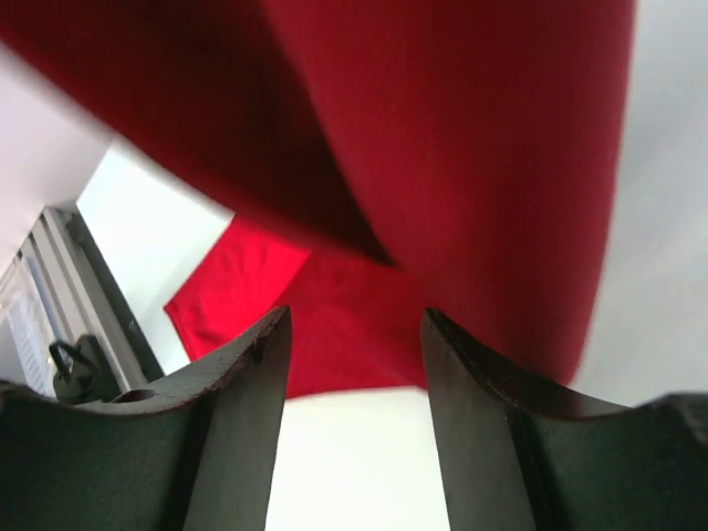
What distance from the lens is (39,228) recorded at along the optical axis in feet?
1.73

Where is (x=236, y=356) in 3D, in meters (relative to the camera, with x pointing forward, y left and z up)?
(0.098, 0.028, -0.020)

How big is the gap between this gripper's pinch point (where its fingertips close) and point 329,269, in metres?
0.15

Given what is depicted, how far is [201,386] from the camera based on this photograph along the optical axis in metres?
0.08

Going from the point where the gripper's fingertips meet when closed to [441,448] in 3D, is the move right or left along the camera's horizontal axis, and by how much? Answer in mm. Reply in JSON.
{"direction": "right", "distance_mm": 23}

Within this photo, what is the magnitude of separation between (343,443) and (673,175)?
0.762ft

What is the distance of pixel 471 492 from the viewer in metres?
0.08

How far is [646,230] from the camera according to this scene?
0.21 meters

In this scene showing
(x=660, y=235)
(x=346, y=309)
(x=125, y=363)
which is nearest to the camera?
(x=660, y=235)

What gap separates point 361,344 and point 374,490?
0.09 metres

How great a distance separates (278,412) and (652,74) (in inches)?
9.73

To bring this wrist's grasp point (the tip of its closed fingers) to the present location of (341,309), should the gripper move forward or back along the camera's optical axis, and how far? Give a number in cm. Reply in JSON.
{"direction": "forward", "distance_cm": 13.6}

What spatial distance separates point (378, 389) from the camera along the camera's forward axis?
10.40 inches

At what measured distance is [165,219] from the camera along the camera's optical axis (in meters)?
0.41

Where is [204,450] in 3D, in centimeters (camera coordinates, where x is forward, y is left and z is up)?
(6.7, 2.4, -2.8)

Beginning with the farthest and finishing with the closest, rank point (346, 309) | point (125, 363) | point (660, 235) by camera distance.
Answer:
point (125, 363)
point (346, 309)
point (660, 235)

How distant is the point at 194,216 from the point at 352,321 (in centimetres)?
19.6

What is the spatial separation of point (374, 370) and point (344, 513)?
0.09 m

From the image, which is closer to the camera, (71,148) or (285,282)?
(285,282)

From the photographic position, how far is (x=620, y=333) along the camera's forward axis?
0.678 feet

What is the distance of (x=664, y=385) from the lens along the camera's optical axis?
194mm

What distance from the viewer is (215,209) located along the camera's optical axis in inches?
14.74

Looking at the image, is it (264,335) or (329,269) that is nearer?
(264,335)

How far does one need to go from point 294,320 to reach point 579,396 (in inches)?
9.48

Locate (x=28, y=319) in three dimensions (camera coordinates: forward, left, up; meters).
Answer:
(0.494, 0.382, -0.058)

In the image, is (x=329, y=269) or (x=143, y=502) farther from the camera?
(x=329, y=269)

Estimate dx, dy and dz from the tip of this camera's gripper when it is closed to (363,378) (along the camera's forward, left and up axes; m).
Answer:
(0.119, -0.004, -0.051)
